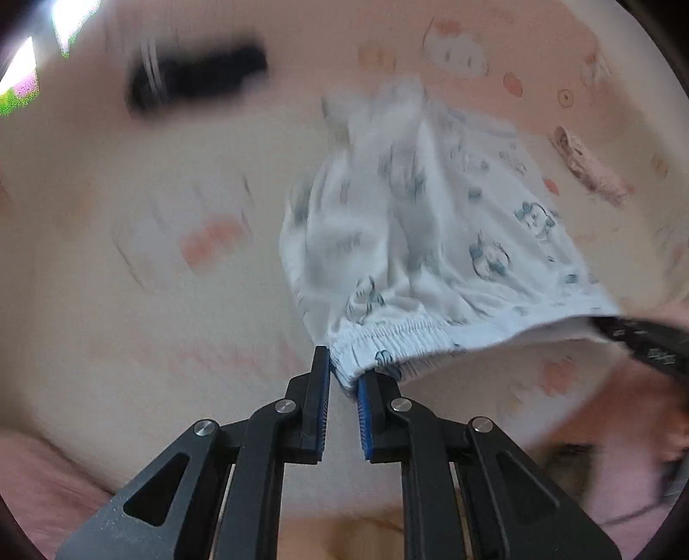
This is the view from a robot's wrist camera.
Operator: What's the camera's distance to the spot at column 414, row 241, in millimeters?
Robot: 184
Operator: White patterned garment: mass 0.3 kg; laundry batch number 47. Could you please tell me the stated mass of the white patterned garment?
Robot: The stated mass of the white patterned garment is 0.3 kg.
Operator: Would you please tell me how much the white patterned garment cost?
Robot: I'm sorry, but I can't tell the garment's price from a photo.
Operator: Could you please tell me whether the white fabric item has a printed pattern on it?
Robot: Yes, the white fabric item has a printed pattern on it.
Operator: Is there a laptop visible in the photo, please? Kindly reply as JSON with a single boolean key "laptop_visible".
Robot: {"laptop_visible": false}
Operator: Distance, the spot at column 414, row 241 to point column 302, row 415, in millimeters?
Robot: 144
